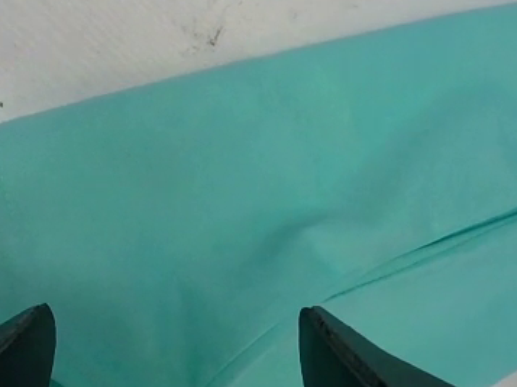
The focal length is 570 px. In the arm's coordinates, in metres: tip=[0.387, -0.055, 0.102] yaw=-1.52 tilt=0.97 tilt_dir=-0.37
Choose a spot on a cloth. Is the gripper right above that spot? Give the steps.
Cloth: at (442, 180)
Spot straight below the gripper: (78, 290)
Error right in the picture ≈ 0.211 m
Error up in the picture ≈ 0.053 m
Picture right, in the arm's axes = (cos(yaw), sin(yaw)) = (cos(-1.52), sin(-1.52)) = (0.051, -0.999)
Picture up, in the arm's axes = (-sin(yaw), cos(yaw)) = (0.999, 0.051)
Move = error right × picture right + error up × picture up = 0.211 × (0.051, -0.999) + 0.053 × (0.999, 0.051) = (0.064, -0.208) m
New position = tip + move = (0.387, -0.055) + (0.064, -0.208) = (0.451, -0.263) m
Length of the move = √(0.064² + (-0.208)²) = 0.218 m
Lined up (within 0.02 m)? 0.218 ≥ 0.02, so no
